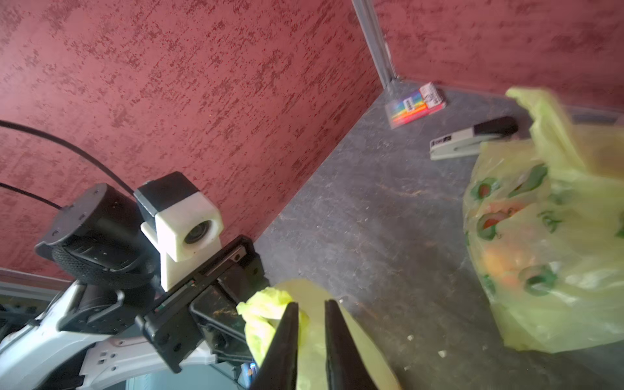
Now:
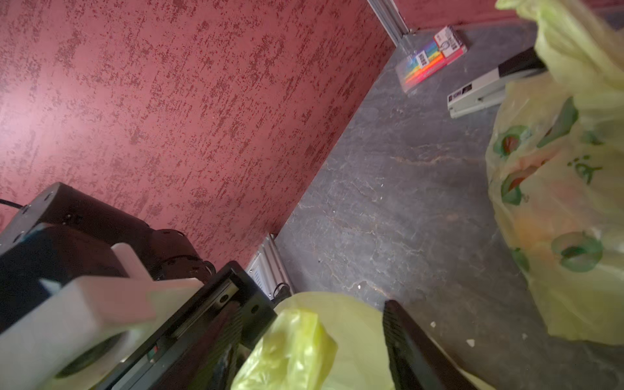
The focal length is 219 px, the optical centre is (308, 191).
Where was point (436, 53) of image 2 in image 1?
[421, 103]
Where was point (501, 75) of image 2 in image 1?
[475, 134]
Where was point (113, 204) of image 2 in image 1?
[74, 189]
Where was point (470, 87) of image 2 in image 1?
[450, 138]
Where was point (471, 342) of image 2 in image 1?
[442, 353]
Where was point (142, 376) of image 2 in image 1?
moved
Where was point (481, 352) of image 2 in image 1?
[450, 362]
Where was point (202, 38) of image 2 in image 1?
[216, 36]
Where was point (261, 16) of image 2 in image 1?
[275, 31]
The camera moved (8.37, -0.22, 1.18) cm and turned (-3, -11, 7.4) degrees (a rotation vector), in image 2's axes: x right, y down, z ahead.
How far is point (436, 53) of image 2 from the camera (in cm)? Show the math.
In image 1: (421, 103)
Lens distortion: small, but non-square pixels can throw off triangulation
Depth ≈ 49.5 cm
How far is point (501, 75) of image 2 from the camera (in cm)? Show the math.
In image 1: (475, 134)
Lens distortion: small, but non-square pixels can throw off triangulation
Depth ≈ 34.3 cm
